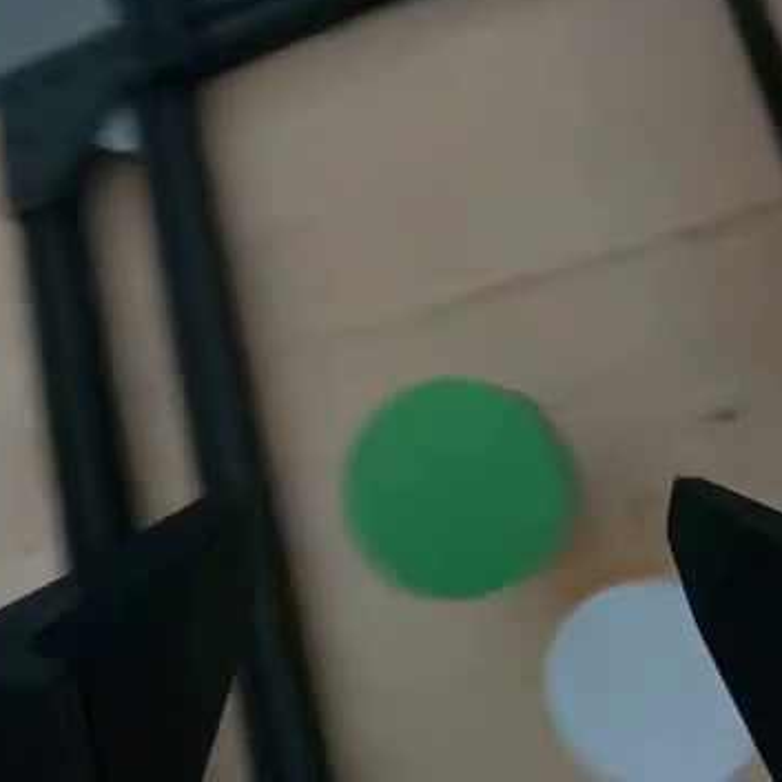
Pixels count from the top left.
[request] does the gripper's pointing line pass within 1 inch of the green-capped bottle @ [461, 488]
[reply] Yes
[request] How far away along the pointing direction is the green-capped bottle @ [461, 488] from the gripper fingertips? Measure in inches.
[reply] 1.3 inches
